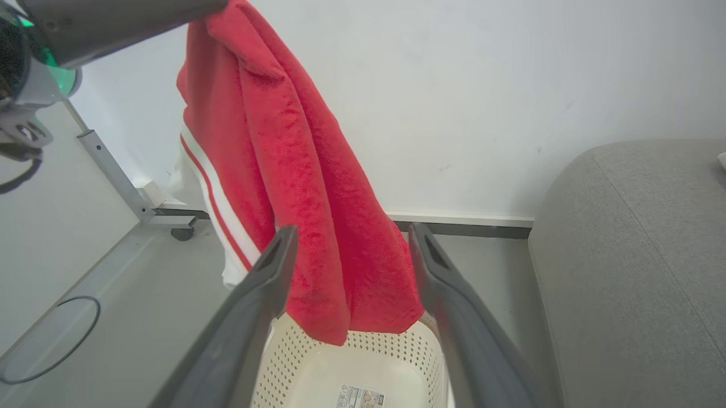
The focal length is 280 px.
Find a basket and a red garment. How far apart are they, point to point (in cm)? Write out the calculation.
Basket: pixel (384, 372), depth ≈ 53.2 cm
Red garment: pixel (275, 162), depth ≈ 16.3 cm
Offset in the image plane ≈ 33.0 cm
Depth offset = 53.2 − 16.3 = 36.9 cm
Total distance = √(offset in the image plane² + depth offset²) = √(33.0² + 36.9²) = 49.5 cm
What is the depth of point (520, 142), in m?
0.568
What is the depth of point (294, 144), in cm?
16.3
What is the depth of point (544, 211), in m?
0.515
